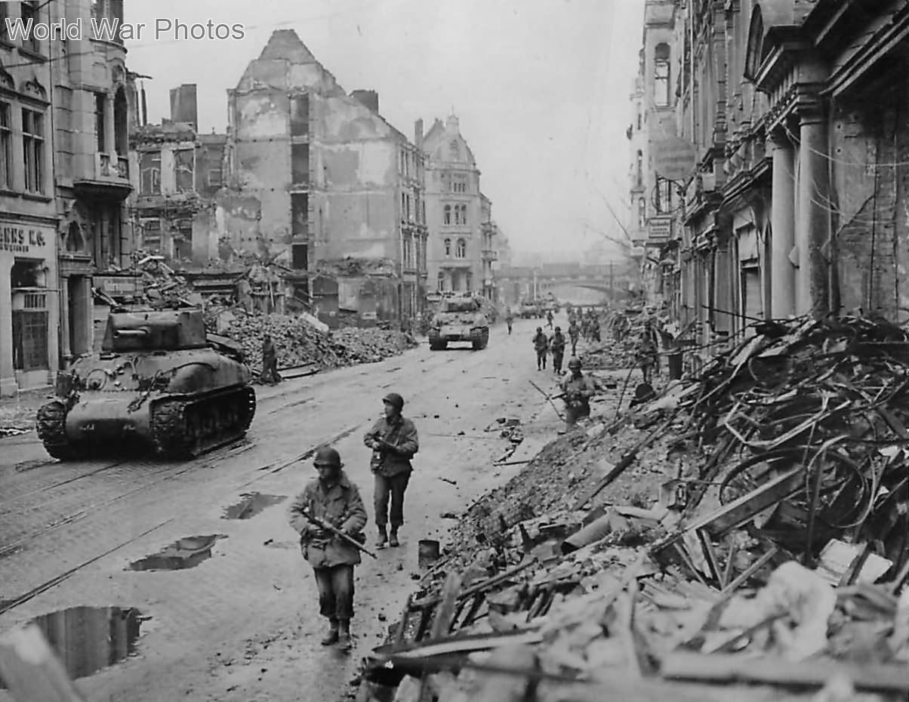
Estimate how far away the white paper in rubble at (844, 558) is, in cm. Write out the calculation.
Endpoints: (821, 551), (880, 578)
Physical size ≈ 31.2 cm
Apparent size = sqrt((880 - 821)^2 + (578 - 551)^2) = 65 px
Focal length ≈ 1120 px
Depth = focal length * physical size / apparent size = 1120 * 31.2 / 65 = 537.6 cm
